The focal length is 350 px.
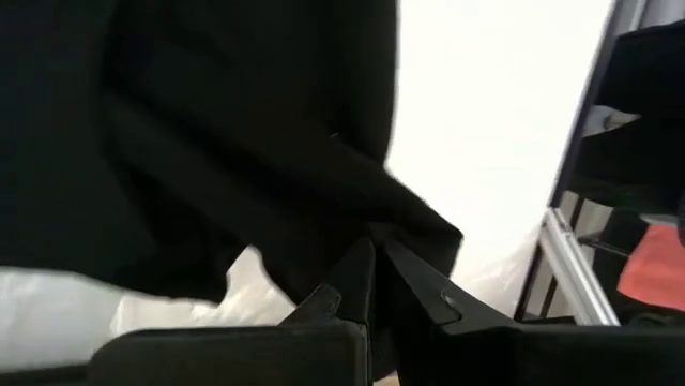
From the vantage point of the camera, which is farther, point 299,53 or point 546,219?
point 546,219

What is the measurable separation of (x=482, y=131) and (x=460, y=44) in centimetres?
5.9

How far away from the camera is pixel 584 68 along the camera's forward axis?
269 millimetres

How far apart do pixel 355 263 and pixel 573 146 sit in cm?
28.3

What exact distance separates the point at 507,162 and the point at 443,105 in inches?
3.10

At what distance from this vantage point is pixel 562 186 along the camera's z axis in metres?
0.29

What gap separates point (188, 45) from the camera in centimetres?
13.9

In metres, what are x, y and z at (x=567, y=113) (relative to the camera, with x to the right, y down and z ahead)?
(0.177, -0.066, 0.274)

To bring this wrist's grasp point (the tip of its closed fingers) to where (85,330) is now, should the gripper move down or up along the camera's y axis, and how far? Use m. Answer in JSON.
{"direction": "down", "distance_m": 0.042}

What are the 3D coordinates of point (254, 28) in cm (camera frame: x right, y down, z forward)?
(-3.9, -7.1, 14.7)

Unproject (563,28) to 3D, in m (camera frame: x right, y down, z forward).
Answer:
(0.157, -0.121, 0.247)

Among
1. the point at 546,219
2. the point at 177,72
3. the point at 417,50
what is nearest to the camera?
the point at 177,72

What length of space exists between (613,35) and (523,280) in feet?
0.70

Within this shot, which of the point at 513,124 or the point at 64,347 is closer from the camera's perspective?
the point at 64,347

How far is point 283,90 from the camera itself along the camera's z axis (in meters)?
0.16

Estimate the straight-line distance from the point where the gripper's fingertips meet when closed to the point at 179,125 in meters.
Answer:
0.10

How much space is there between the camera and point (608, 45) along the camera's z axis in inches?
10.82

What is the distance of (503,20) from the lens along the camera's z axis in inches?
8.65

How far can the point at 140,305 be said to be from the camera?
0.17 m

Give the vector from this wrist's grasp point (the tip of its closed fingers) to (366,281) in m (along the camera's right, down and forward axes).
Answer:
(-0.006, -0.001, -0.035)

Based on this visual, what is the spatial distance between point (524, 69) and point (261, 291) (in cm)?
22.7

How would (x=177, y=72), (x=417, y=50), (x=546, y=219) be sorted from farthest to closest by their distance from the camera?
(x=546, y=219), (x=417, y=50), (x=177, y=72)

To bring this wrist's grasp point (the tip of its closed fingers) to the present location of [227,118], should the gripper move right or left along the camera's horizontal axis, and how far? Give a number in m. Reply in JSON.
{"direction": "left", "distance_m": 0.059}

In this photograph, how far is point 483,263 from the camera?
272mm

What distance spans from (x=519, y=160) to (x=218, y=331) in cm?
27.1

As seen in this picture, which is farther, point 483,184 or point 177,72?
point 483,184

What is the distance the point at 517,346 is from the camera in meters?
0.04
